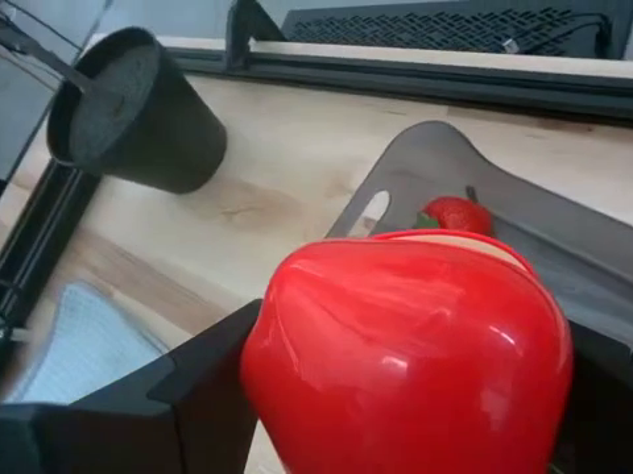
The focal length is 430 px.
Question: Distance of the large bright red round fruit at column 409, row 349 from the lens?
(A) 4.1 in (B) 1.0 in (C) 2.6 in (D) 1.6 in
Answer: (C)

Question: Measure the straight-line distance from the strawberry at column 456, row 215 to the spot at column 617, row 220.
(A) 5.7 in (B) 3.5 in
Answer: (B)

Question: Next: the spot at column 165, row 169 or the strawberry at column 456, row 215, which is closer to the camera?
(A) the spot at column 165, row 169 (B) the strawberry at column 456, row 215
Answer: (B)

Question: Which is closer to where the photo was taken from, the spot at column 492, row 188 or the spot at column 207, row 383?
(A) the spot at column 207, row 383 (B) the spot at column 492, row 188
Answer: (A)

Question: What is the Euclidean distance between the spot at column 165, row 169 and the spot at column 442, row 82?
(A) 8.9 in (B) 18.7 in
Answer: (A)

